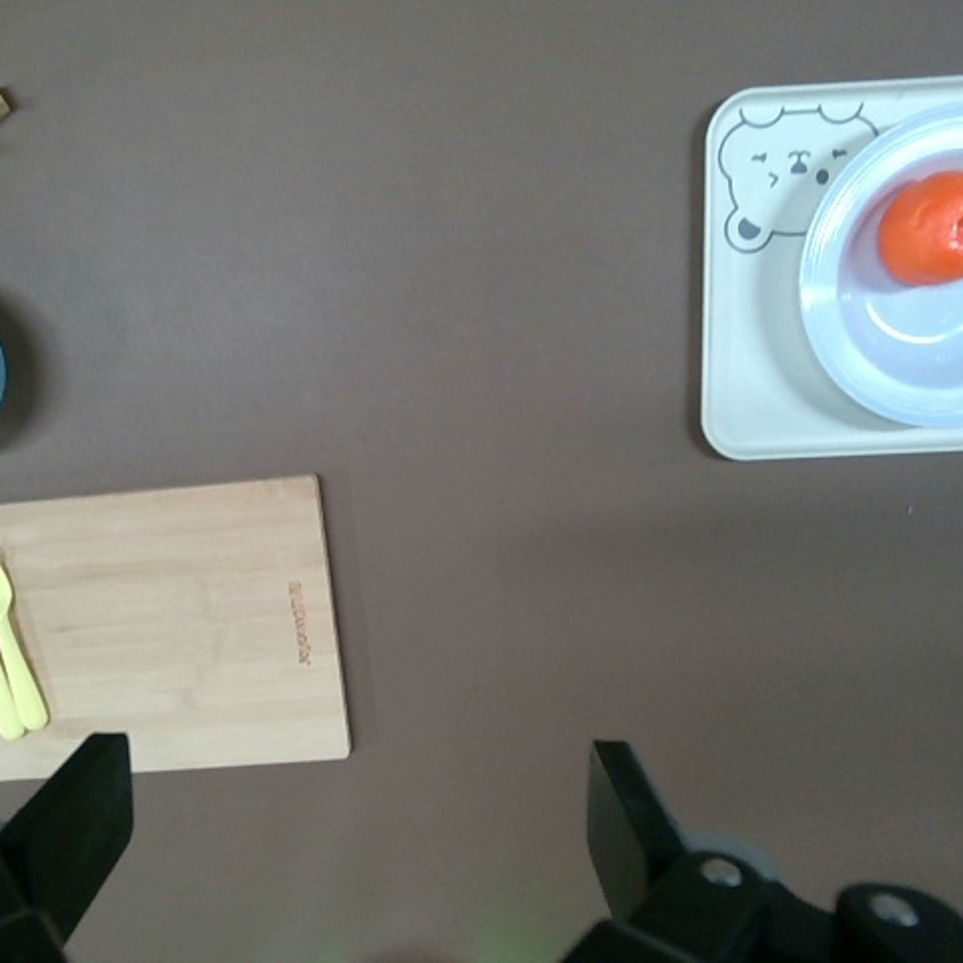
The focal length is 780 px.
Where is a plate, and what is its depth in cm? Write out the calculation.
Position in the image: (917, 354)
Edges: (921, 115), (921, 424)
Span in the image = 424 - 115 = 309 px
Actual span: about 22.2 cm
Distance = focal length * actual span / span in the image = 780 * 22.2 / 309 = 56.0 cm
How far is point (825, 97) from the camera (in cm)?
55.6
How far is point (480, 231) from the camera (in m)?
0.581
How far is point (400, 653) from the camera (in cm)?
64.2
